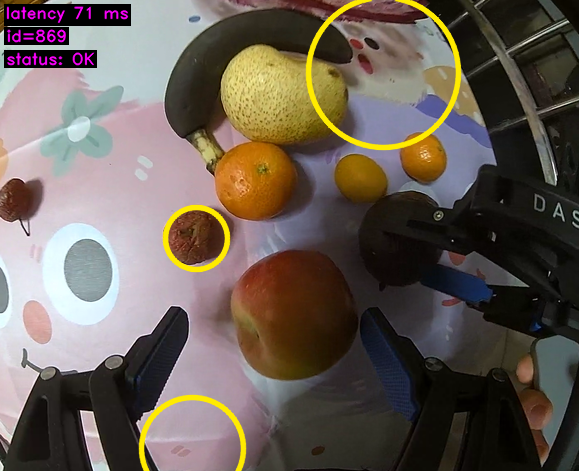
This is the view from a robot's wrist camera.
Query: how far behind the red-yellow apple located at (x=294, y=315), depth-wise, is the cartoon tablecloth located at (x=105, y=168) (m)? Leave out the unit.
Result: 0.032
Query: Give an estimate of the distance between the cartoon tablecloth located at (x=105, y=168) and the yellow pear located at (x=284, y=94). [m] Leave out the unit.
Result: 0.124
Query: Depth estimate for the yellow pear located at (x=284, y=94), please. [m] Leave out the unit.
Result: 0.110
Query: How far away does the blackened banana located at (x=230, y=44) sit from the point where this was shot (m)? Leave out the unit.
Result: 0.115
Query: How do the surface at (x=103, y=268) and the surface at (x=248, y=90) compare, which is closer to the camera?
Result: surface at (x=248, y=90)
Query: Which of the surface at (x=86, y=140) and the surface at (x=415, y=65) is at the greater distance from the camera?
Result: surface at (x=415, y=65)
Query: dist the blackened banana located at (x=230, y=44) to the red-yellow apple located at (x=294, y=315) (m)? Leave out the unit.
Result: 0.147
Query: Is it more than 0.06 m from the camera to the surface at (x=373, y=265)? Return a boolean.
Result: true
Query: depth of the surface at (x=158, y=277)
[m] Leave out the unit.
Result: 0.142
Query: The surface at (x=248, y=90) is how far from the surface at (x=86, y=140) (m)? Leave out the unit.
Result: 0.124
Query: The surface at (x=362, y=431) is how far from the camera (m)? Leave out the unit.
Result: 0.178
